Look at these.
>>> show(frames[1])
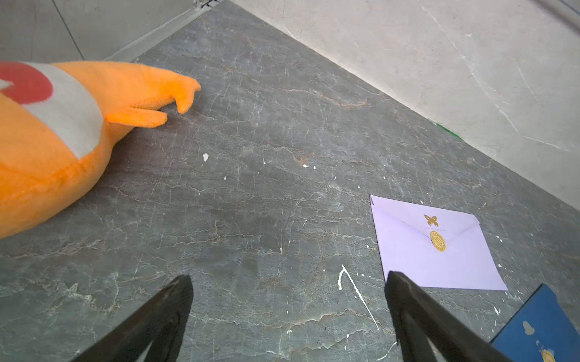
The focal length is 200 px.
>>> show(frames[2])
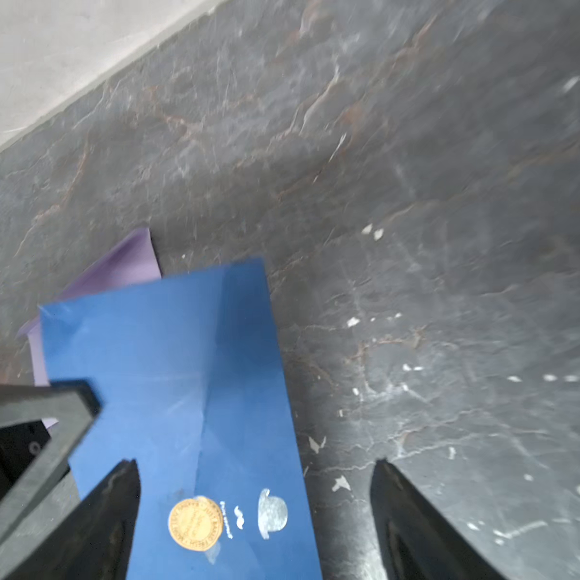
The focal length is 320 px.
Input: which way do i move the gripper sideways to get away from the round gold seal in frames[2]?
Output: right
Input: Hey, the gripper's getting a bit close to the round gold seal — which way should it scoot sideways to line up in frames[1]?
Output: right
